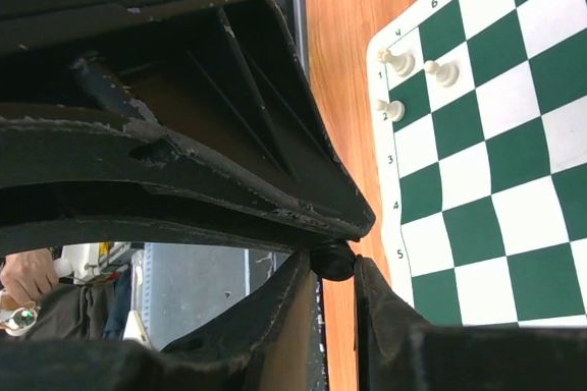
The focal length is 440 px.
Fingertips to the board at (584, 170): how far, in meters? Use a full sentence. The distance separating the board at (584, 170) from the fingertips is 0.153m.
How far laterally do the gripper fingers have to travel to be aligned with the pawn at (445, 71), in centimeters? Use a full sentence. The lateral shift required before the jaws line up with the pawn at (445, 71) is 7.0cm to the right.
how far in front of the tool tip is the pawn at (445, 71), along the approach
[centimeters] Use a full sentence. Looking down the gripper's axis, the fingertips are behind the pawn at (445, 71) by 17.8cm.
